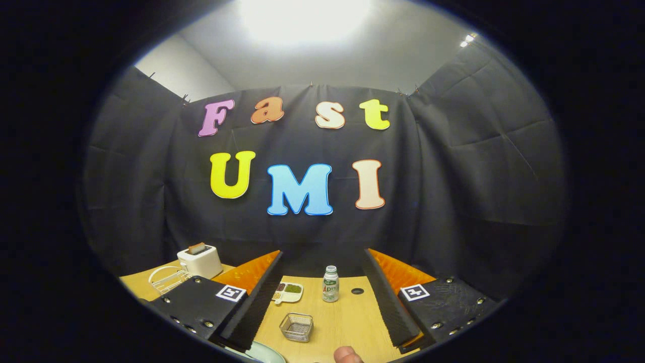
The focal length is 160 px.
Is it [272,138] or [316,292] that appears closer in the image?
[316,292]

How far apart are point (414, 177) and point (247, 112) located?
1097 millimetres

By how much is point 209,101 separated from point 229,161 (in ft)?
2.095

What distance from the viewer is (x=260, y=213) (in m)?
0.806

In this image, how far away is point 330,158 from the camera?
85.7cm

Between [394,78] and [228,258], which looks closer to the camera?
[228,258]

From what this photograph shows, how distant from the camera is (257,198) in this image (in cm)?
81.1

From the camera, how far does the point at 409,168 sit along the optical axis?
2.776 ft

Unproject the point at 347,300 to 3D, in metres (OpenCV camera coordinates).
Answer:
(0.082, 0.509, 0.501)

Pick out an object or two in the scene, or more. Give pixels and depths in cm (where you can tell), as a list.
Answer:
- small white divided dish (288, 292): 53.6 cm
- white wire dish rack (166, 279)
- wooden table (347, 322)
- pale green plate (264, 351)
- white toaster (200, 260): 47.2 cm
- person (347, 356)

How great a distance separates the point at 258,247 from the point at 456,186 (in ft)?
3.496

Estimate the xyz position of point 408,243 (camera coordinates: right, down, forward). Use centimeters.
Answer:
(45.6, 35.5, 80.1)

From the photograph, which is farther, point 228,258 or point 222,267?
point 228,258

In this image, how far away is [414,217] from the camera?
80.8 centimetres

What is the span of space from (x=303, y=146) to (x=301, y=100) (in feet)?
1.213

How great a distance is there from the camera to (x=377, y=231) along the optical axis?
83.2cm

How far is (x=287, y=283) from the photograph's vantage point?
616 mm

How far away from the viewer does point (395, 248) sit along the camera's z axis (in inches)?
32.23
